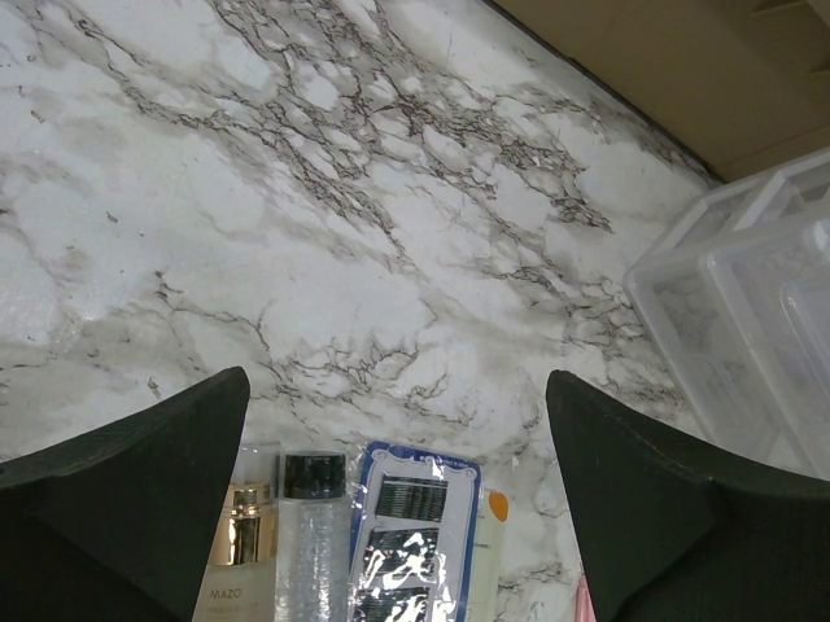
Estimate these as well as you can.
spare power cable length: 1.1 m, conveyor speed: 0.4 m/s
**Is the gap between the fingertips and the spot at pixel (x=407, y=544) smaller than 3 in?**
nope

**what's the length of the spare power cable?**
The spare power cable is 1.1 m long.

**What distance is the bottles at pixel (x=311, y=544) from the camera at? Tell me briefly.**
About 9.3 in from the camera.

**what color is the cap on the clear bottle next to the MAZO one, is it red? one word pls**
Black

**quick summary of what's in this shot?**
Two dark gripper fingers over a white marble-patterned surface, with small bottles and a blue-edged packet at the bottom, a clear plastic container at right and a brown cardboard-like surface in the top right corner.

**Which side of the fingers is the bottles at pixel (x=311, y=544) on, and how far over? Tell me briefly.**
My estimate is 1.7 in to the left.

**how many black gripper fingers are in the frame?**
There are two black gripper fingers.

